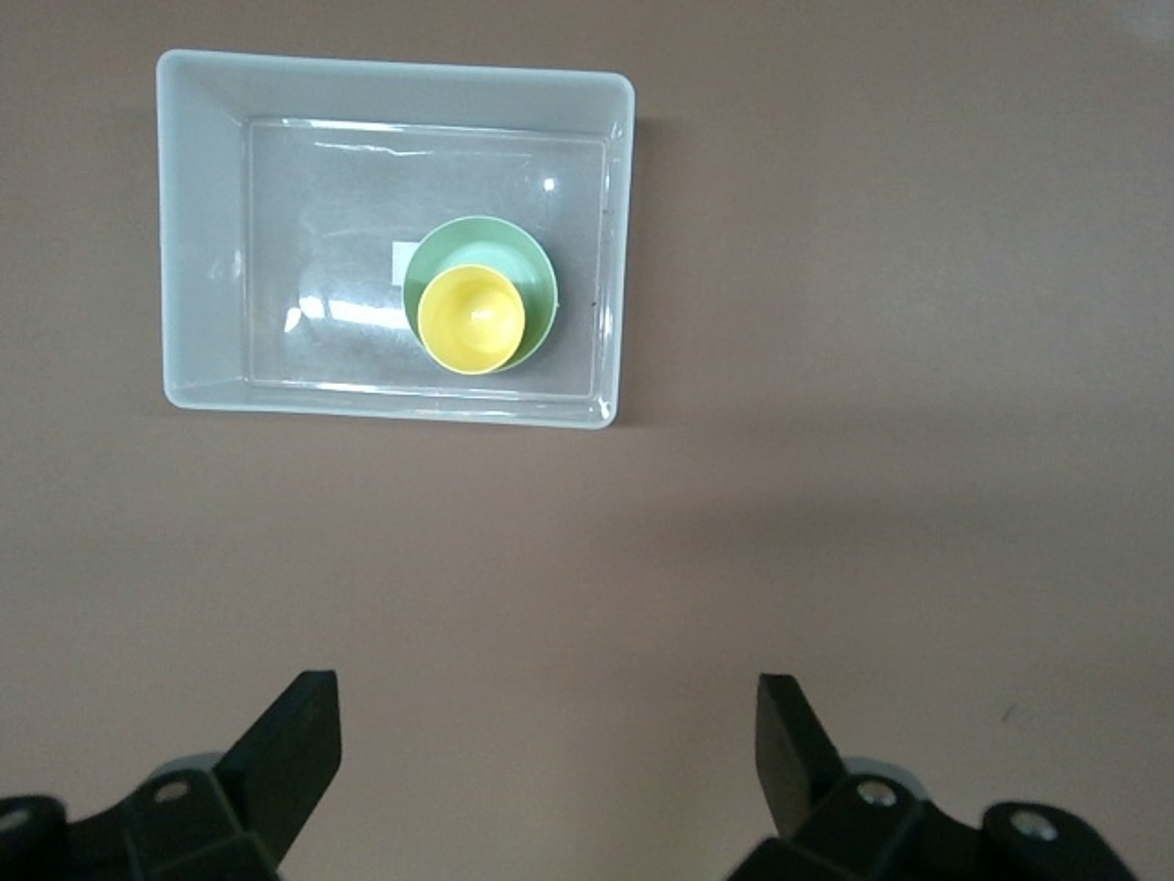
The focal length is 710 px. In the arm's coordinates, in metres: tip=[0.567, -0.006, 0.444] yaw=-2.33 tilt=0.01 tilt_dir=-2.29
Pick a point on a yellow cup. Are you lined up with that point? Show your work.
Yellow cup: at (470, 320)
Where the gripper would land: (576, 475)
Error right in the image: about -0.075 m
Error up in the image: about 0.127 m
Image right, in the arm's axes = (cos(yaw), sin(yaw)) = (cos(-2.33), sin(-2.33)) = (-0.688, -0.725)
Image up, in the arm's axes = (-sin(yaw), cos(yaw)) = (0.725, -0.688)
Move = error right * image right + error up * image up = -0.075 * (-0.688, -0.725) + 0.127 * (0.725, -0.688) = (0.144, -0.033) m
Goal = tip + move = (0.567, -0.006) + (0.144, -0.033) = (0.711, -0.039) m
Length of the move = sqrt(0.144^2 + (-0.033)^2) = 0.148 m
Lined up (within 0.02 m)? 0.148 >= 0.02, so no
